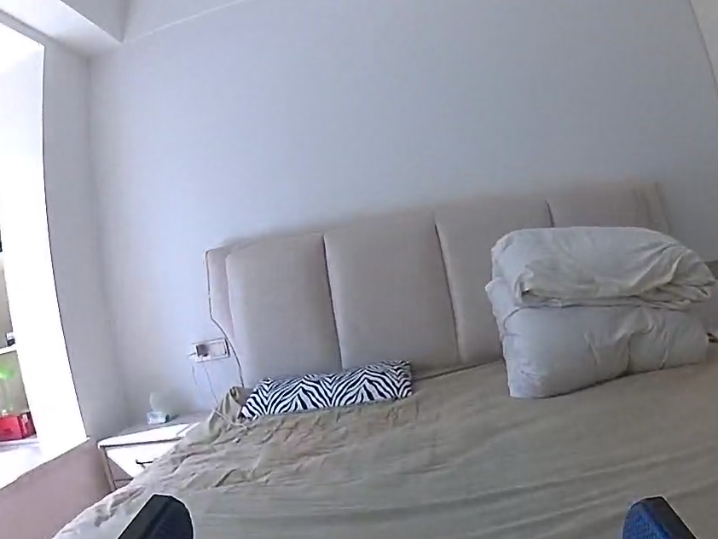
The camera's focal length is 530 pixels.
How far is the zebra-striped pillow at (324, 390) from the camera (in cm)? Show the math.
Actual span ≈ 61.4 cm
Endpoints: (245, 402), (411, 377)
Span in pixels = √((411 - 245)² + (402 - 377)²) = 168 px
Distance from the camera = focal length · actual span / span in pixels = 530 · 61.4 / 168 = 193.7 cm
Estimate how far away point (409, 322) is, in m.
2.046
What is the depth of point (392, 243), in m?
2.048
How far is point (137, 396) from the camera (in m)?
2.344
